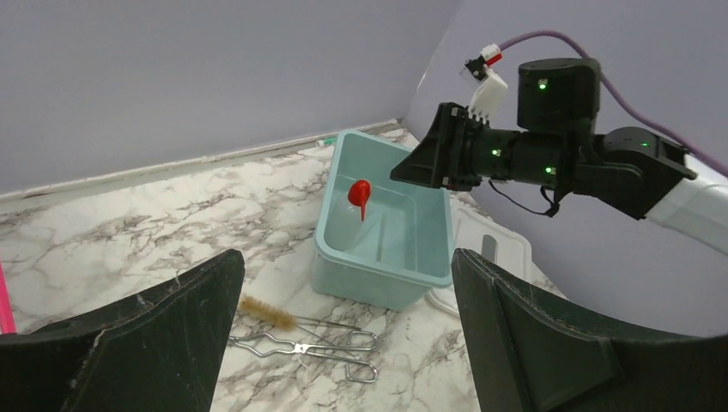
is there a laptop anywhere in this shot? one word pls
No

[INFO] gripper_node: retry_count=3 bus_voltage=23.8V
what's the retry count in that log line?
The retry count is 3.

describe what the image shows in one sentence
A black robot arm with a gripper reaches over a light teal bin holding a red spoon-like item, on a marble-patterned surface with a tan-bristled brush and metal tongs lying nearby.

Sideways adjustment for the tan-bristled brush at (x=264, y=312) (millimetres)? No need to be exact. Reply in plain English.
My estimate is 141 millimeters to the left.

